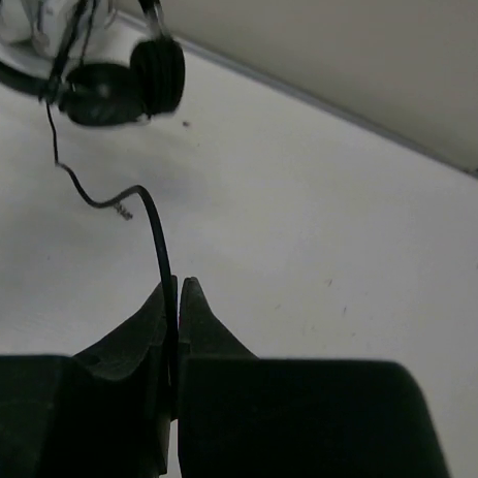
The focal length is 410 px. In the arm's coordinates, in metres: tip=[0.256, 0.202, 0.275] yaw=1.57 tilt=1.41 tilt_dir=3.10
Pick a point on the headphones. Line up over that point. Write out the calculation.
Headphones: pixel (100, 93)
Where the gripper would land: (125, 396)
Offset right in the picture: about -0.050 m
Offset up in the picture: about 0.201 m
Picture right, in the arm's axes = (cos(yaw), sin(yaw)) = (cos(1.57), sin(1.57)) = (0.001, 1.000)
Picture up, in the arm's axes = (-sin(yaw), cos(yaw)) = (-1.000, 0.001)
Move = offset right * picture right + offset up * picture up = -0.050 * (0.001, 1.000) + 0.201 * (-1.000, 0.001) = (-0.201, -0.050) m
Target = tip + move = (0.256, 0.202) + (-0.201, -0.050) = (0.055, 0.152) m
Length of the move = sqrt((-0.201)^2 + (-0.050)^2) = 0.207 m
Lined up already (within 0.02 m)? 0.207 >= 0.02, so no
